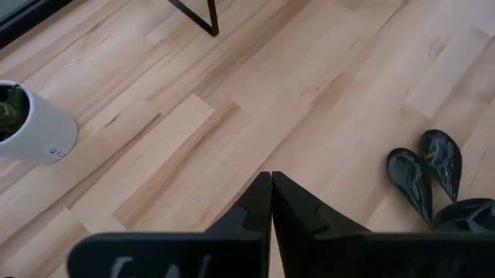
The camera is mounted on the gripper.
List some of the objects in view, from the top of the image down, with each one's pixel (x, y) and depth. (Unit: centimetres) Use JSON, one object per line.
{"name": "black metal stand", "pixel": [213, 29], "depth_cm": 35.6}
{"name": "green plant", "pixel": [14, 110], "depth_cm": 25.0}
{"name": "white plant pot", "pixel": [48, 133], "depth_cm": 27.1}
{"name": "black spoon", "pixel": [442, 154], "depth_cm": 30.8}
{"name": "black spoon", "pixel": [406, 169], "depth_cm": 30.2}
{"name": "black spoon", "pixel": [476, 215], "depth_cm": 27.5}

